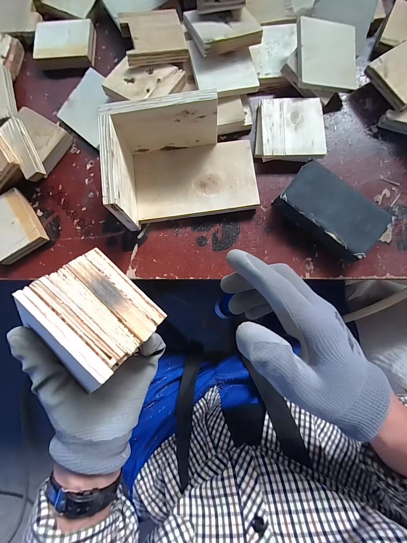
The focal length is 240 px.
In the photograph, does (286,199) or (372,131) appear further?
(372,131)

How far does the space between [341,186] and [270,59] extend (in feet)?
0.75

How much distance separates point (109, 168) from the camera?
0.28 m

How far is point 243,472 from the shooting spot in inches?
10.37

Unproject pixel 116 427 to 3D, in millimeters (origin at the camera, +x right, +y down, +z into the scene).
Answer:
(-83, 149, 230)

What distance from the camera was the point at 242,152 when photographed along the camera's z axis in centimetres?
35.4

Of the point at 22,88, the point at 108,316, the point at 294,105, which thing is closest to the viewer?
the point at 108,316

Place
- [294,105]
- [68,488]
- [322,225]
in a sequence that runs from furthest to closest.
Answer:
[294,105], [322,225], [68,488]

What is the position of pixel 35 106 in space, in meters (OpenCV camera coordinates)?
(-0.271, -0.266, 0.388)

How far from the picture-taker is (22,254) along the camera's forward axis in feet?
1.15

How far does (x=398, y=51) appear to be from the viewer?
1.131ft

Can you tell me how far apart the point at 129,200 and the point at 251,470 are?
1.150 feet

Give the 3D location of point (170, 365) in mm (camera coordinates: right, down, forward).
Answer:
(-62, 179, 458)

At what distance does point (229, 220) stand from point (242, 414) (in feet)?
0.91

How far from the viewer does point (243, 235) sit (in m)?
0.35

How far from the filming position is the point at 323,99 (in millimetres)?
358

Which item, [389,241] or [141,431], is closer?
[389,241]

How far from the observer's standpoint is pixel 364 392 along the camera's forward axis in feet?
0.59

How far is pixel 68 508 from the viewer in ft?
0.69

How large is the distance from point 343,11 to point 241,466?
625 mm

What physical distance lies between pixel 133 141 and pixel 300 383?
345 mm

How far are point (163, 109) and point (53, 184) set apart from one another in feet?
0.69

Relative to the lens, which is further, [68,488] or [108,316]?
[68,488]
